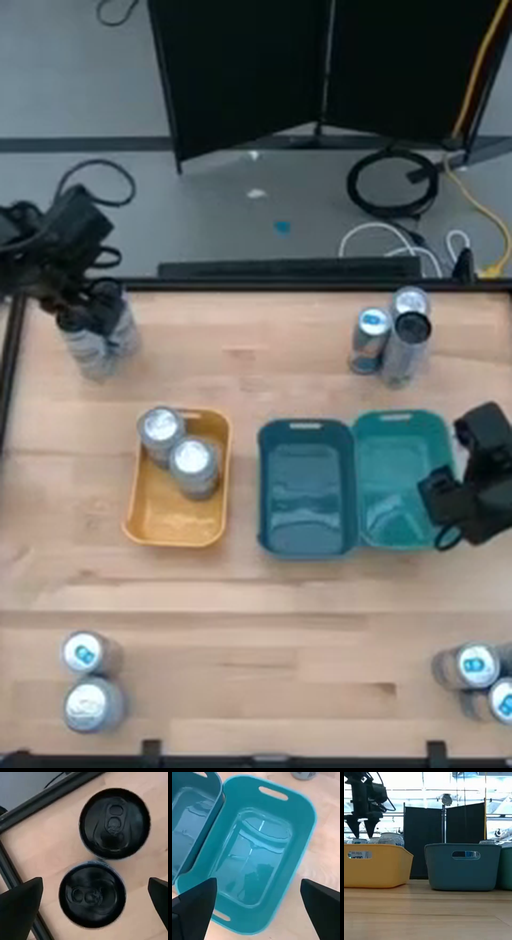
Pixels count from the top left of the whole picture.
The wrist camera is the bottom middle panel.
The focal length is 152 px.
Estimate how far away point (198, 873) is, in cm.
26.2
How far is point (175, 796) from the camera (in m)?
0.316
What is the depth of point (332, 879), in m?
0.259
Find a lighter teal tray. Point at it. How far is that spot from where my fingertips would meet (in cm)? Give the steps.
Where the fingertips would meet: at (260, 882), depth ≈ 10.9 cm
Lighter teal tray: at (258, 852), depth ≈ 28.0 cm
Forward = object depth − fingertip depth = 28.0 − 10.9 = 17.1 cm
Right of the fingertips ≈ 1.4 cm
Down from the fingertips ≈ -2.8 cm
Total distance = √(forward² + right² + down²) = √(17.1² + 1.4² + (-2.8)²) = 17.4 cm
